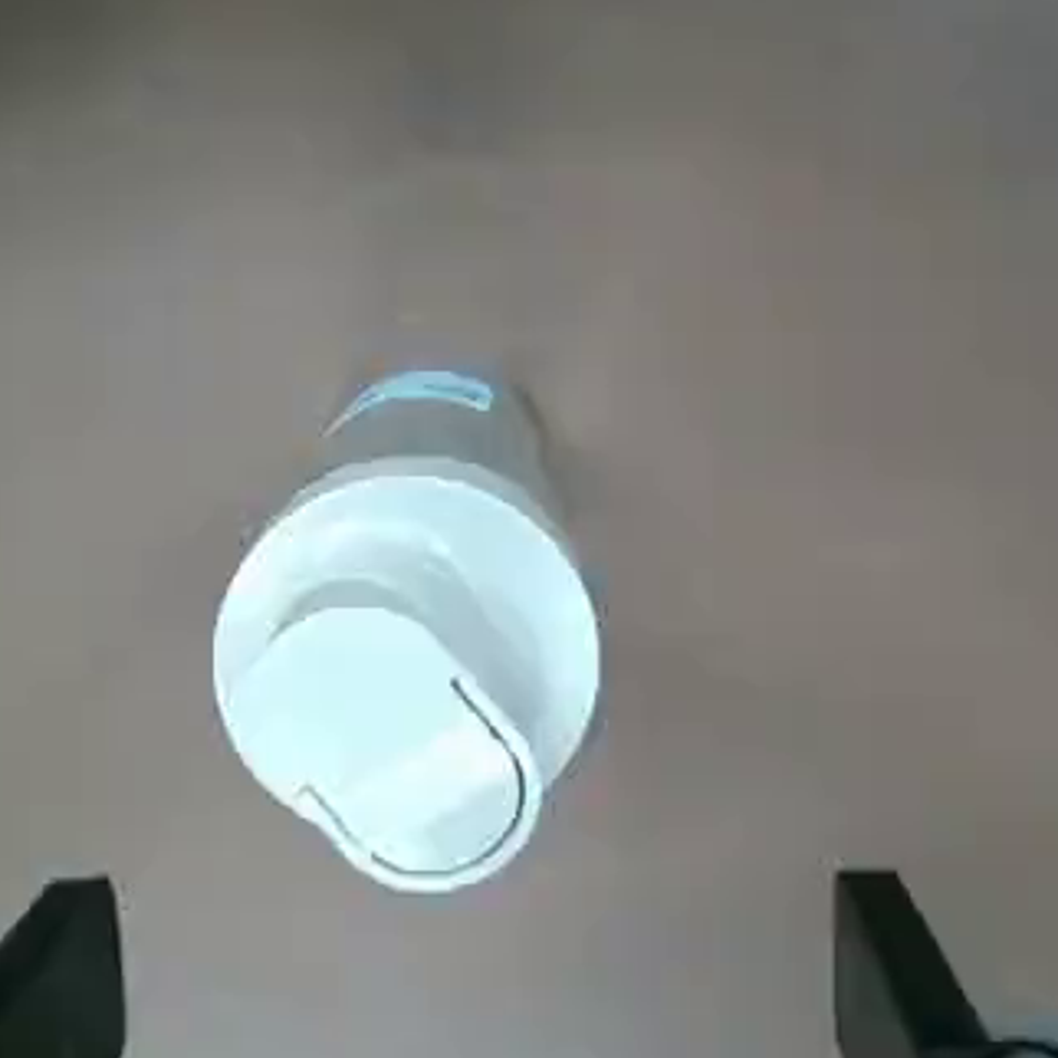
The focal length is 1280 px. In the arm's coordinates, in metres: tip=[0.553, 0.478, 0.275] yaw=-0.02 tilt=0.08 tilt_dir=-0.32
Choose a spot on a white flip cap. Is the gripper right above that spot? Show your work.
White flip cap: at (412, 688)
Spot straight below the gripper: (488, 833)
Error right in the image ≈ -0.009 m
Error up in the image ≈ 0.021 m
Image right, in the arm's axes = (cos(yaw), sin(yaw)) = (cos(-0.02), sin(-0.02)) = (1.000, -0.020)
Image up, in the arm's axes = (-sin(yaw), cos(yaw)) = (0.020, 1.000)
Move = error right * image right + error up * image up = -0.009 * (1.000, -0.020) + 0.021 * (0.020, 1.000) = (-0.009, 0.021) m
Goal = tip + move = (0.553, 0.478) + (-0.009, 0.021) = (0.544, 0.499) m
Distance to move = sqrt((-0.009)^2 + 0.021^2) = 0.023 m
Lined up (within 0.02 m)? 0.023 >= 0.02, so no
